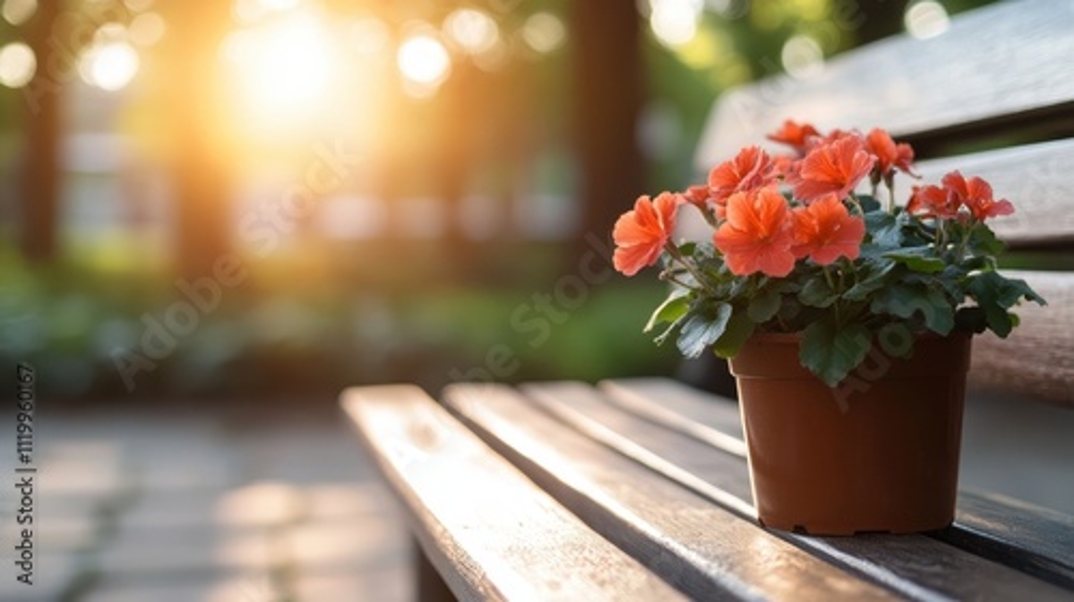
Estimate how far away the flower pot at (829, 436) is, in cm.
127.4
